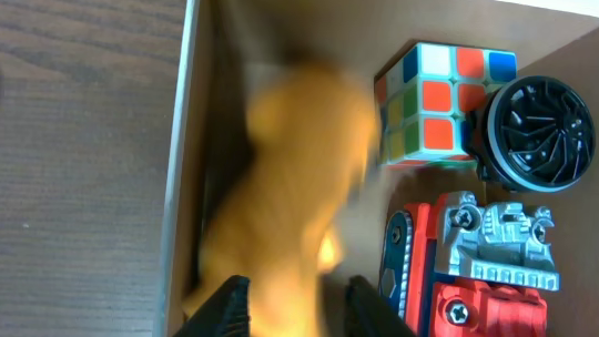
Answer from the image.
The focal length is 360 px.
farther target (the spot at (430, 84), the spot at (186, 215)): The spot at (430, 84).
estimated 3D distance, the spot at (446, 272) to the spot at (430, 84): 0.090 metres.
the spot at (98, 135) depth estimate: 0.200 metres.
